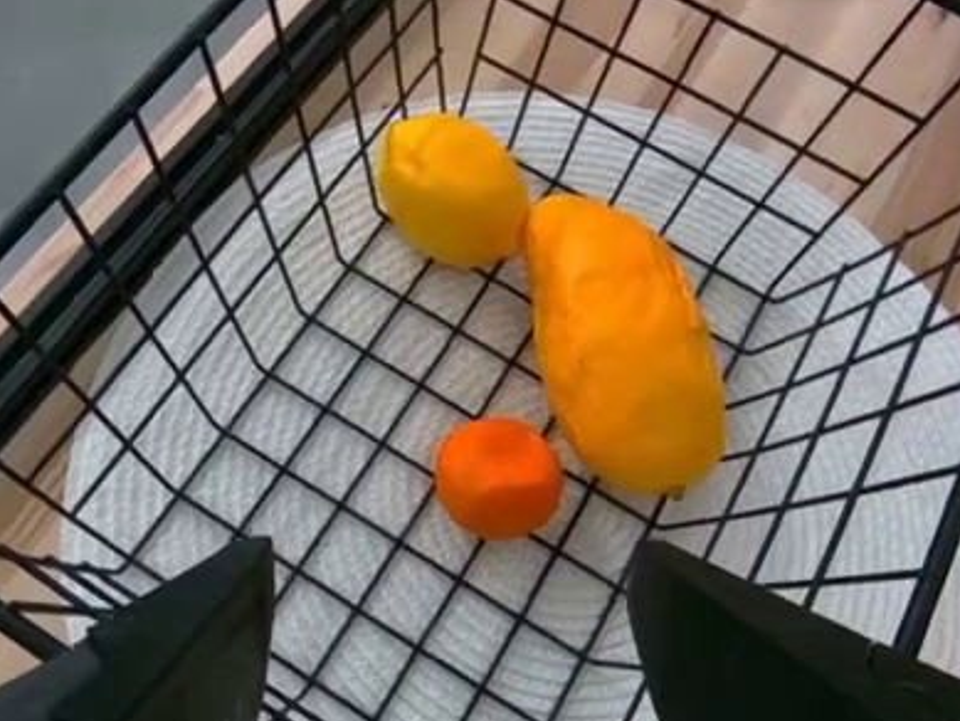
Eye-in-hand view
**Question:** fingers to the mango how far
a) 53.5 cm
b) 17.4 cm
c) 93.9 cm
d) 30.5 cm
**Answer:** b

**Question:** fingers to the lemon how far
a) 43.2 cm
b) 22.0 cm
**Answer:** b

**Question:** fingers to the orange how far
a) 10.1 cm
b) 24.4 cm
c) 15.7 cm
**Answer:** c

